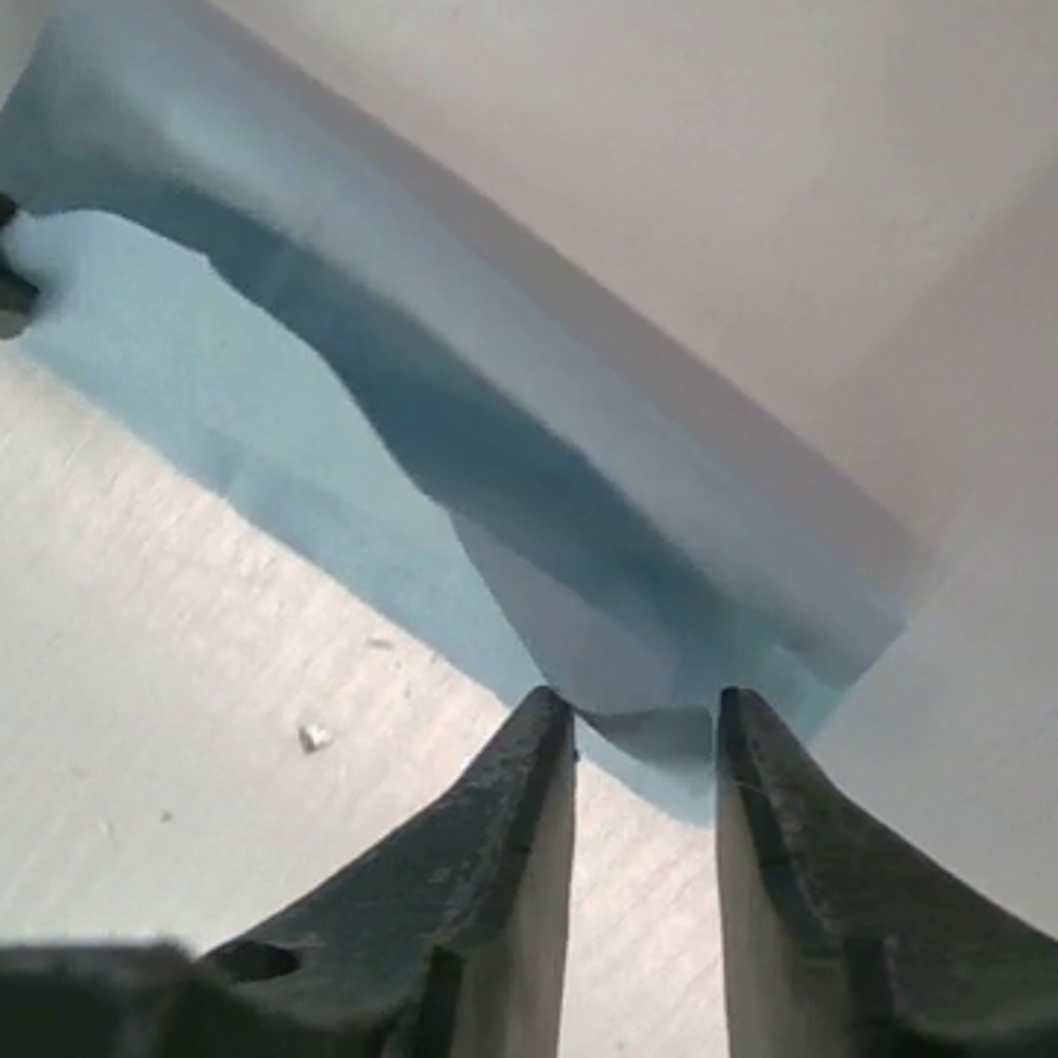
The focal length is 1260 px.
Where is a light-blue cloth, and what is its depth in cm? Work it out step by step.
Position in the image: (417, 402)
Edge pixels: (13, 101), (836, 702)
Apparent size = sqrt((836 - 13)^2 + (702 - 101)^2) = 1019 px
Actual size: about 14.4 cm
Distance = focal length * actual size / apparent size = 1260 * 14.4 / 1019 = 17.8 cm
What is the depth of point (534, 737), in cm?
12.3
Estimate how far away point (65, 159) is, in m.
0.177
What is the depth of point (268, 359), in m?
0.168
